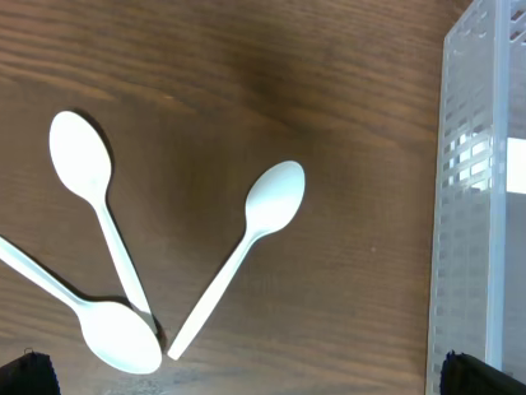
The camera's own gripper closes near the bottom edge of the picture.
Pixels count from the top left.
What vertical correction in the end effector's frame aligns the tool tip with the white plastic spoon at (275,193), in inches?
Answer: Go 1.5 inches down.
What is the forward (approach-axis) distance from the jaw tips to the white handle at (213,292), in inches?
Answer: Approx. 7.0 inches.
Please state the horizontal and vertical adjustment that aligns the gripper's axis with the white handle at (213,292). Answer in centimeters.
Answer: It's 2.2 centimeters left and 10.0 centimeters down in the gripper's frame.
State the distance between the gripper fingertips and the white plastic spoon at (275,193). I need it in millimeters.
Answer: That's about 224 millimeters.
